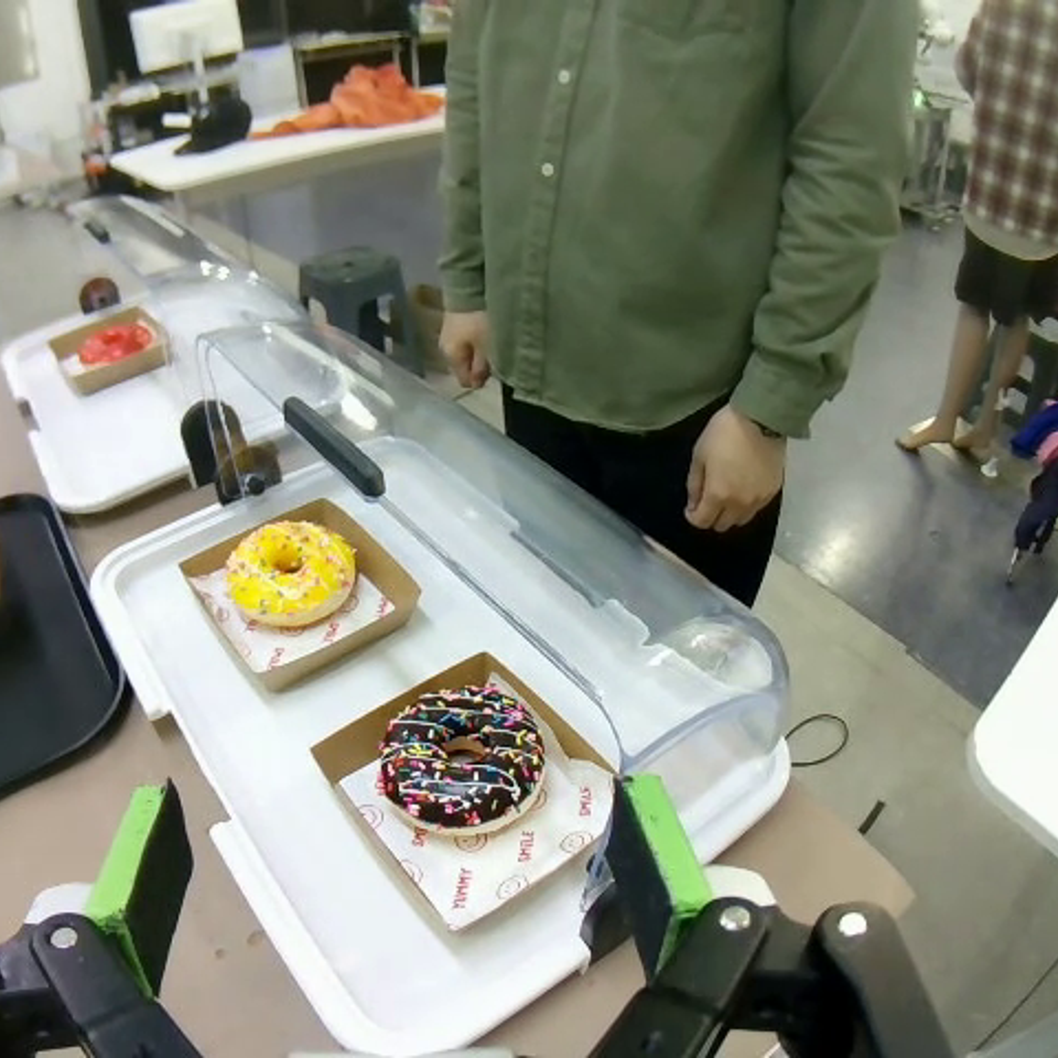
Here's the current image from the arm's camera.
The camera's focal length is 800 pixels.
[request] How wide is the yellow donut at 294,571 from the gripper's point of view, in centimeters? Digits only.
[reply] 9.2
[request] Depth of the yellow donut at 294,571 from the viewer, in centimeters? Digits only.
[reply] 57.5
